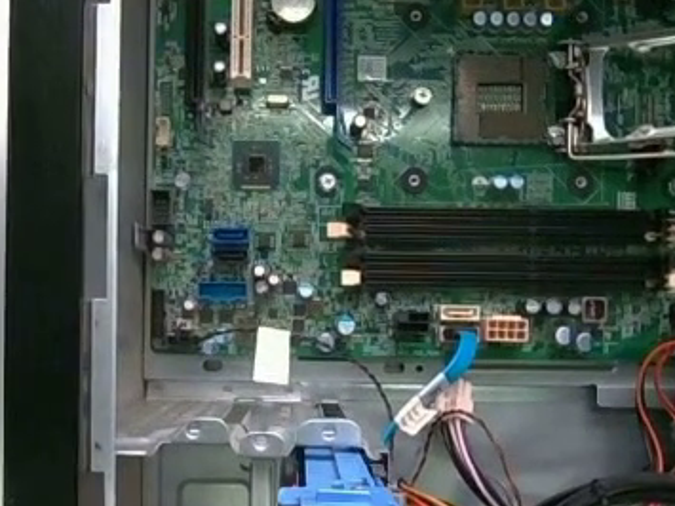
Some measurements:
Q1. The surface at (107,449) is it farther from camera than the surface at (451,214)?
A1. no

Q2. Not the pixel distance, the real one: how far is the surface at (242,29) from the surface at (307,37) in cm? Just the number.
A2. 3.0

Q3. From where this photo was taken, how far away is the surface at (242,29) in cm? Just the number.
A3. 34.6

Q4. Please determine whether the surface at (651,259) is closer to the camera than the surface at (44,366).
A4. no

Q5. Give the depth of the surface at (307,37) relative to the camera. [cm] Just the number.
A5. 35.6

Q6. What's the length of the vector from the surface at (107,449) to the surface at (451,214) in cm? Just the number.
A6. 20.4

